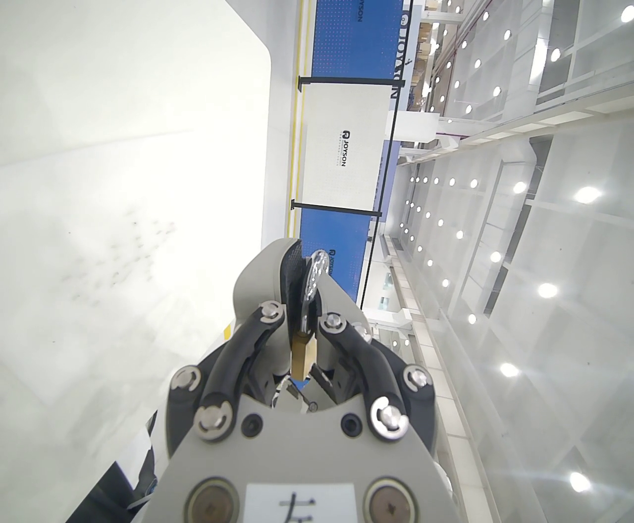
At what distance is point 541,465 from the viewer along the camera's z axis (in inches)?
221.34

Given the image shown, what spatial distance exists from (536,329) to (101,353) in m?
10.019

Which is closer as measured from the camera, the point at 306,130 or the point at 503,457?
the point at 306,130

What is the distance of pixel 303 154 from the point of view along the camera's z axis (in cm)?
293.5

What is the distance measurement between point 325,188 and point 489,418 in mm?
9514

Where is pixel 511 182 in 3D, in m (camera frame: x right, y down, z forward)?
(7.534, -2.931, 8.379)

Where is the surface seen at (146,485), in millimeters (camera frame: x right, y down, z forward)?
(-568, 787, 756)

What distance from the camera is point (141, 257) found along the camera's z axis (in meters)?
0.275

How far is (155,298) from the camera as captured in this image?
1.020 ft

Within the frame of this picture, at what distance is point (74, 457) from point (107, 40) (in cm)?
41.6

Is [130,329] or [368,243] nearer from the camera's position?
[130,329]

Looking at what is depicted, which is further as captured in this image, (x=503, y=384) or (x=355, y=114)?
(x=503, y=384)

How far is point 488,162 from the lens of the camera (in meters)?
9.017

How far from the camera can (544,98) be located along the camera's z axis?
6598mm

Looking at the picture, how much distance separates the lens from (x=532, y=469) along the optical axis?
578.0 centimetres

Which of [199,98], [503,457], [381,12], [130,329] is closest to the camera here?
[130,329]

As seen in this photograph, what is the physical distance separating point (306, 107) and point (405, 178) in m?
10.593

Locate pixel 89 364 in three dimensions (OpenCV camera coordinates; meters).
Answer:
(-0.230, 0.109, 0.233)

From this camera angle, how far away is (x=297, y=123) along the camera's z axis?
282.4 centimetres

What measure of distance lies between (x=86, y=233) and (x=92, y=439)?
0.240 m

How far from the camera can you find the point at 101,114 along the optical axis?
0.198 metres

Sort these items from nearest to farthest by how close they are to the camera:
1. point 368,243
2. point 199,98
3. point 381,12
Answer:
1. point 199,98
2. point 381,12
3. point 368,243

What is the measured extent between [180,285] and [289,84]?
2.765 meters
